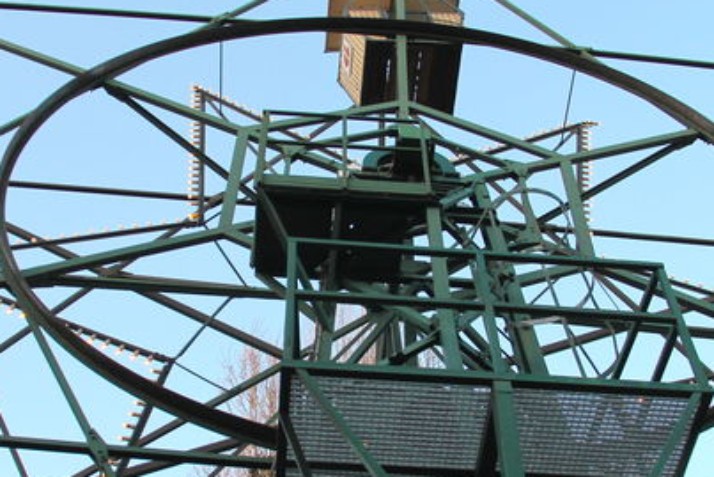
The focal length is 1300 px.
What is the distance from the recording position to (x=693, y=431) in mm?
7310

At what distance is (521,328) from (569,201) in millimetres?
1403

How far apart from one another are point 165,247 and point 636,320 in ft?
11.7

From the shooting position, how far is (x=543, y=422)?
728cm

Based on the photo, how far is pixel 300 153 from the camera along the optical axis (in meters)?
11.0

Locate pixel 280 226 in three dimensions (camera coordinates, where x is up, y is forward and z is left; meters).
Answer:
(0.09, 9.23, 0.54)

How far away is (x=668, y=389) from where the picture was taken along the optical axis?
7.02 meters

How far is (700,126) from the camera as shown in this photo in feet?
35.0

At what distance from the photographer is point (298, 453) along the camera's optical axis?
7034 mm

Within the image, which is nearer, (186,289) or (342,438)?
(342,438)

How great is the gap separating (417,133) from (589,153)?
1.62 meters

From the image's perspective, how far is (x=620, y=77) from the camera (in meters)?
11.0

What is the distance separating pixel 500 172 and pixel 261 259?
7.34 feet

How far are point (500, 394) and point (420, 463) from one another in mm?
718

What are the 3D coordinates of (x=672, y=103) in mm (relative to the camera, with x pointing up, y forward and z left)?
(1072, 10666, -2523)

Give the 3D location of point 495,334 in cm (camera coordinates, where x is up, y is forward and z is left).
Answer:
(-55, 743, -78)

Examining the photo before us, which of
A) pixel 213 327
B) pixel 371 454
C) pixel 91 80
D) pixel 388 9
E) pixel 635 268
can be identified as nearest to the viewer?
pixel 371 454

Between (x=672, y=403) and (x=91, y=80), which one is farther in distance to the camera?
(x=91, y=80)

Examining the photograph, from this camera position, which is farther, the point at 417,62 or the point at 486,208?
the point at 417,62

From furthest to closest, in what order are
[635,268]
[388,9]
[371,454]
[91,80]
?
[388,9] → [91,80] → [635,268] → [371,454]

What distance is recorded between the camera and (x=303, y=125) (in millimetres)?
11044

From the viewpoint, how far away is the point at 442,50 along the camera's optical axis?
13.3 m

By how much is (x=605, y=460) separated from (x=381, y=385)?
1527 mm
